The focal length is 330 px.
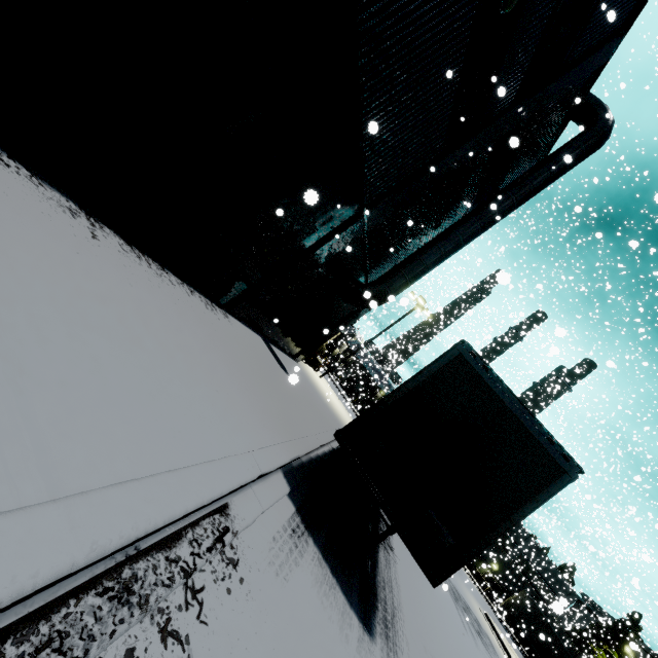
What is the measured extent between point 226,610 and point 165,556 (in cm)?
83

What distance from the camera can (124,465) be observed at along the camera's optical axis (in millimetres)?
2371

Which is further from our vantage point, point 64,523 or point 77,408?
point 77,408

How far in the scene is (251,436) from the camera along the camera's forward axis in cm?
493

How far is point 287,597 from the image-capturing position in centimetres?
359

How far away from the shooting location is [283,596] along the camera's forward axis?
3.54 m

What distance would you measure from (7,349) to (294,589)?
3.78 metres

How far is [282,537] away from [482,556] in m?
49.6

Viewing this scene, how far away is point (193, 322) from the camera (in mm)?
6012

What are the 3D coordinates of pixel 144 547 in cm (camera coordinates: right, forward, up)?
(-131, 233, -155)

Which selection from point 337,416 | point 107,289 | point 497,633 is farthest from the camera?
point 497,633

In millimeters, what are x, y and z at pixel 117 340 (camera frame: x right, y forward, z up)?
(-2152, 3352, -120)

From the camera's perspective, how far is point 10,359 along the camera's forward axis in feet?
6.86

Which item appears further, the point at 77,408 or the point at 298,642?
the point at 298,642

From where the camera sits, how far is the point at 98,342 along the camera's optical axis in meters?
3.03

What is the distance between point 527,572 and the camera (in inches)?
1853

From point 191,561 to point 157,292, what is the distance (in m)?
4.03

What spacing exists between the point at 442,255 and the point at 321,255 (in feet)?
16.1

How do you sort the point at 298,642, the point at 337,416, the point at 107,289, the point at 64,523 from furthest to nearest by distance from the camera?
the point at 337,416 → the point at 107,289 → the point at 298,642 → the point at 64,523

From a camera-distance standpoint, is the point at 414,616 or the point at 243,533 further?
the point at 414,616

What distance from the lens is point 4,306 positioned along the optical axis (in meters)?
2.33

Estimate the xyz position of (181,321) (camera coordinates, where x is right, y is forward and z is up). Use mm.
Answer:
(-2447, 5457, 128)

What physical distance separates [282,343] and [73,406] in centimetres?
1252
